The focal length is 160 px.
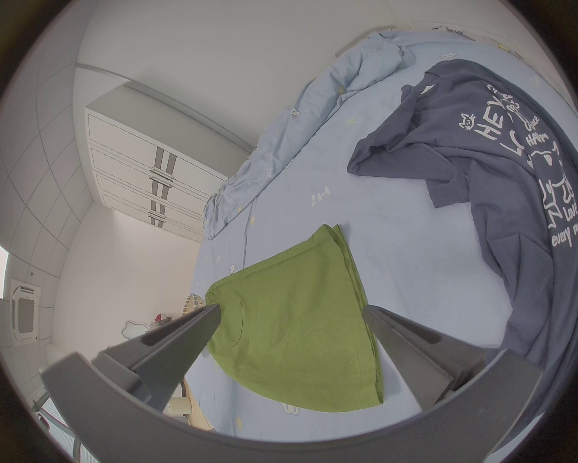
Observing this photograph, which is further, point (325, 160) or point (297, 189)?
point (297, 189)

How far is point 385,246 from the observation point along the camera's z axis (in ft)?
0.62

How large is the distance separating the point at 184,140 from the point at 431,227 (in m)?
1.55

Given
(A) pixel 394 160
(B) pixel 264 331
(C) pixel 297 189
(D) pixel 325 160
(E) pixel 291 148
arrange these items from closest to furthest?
(A) pixel 394 160 → (B) pixel 264 331 → (D) pixel 325 160 → (C) pixel 297 189 → (E) pixel 291 148

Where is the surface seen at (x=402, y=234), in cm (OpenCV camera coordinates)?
(14.8, 0.4, 17.6)

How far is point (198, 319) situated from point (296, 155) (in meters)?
0.52

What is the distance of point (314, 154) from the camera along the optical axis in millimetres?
406

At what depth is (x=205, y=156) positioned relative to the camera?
3.692 ft

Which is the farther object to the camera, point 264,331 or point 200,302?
point 200,302

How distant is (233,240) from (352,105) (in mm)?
643

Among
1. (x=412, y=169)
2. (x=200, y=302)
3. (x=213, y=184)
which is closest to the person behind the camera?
(x=412, y=169)

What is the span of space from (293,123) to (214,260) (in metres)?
0.73

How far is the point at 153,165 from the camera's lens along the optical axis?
3.388ft

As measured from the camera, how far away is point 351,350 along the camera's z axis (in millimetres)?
159

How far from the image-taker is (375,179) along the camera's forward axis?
234 millimetres

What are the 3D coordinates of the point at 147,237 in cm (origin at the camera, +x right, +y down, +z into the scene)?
(-239.1, 9.0, 207.3)

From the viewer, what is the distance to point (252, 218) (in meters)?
0.57

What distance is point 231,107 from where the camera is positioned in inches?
44.10

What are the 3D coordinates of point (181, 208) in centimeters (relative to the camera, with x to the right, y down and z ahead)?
(-122.8, -26.7, 156.7)

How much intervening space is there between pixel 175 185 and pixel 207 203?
1.729ft

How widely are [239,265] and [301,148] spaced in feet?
1.46

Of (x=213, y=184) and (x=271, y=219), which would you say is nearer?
(x=271, y=219)

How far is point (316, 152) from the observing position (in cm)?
40.2
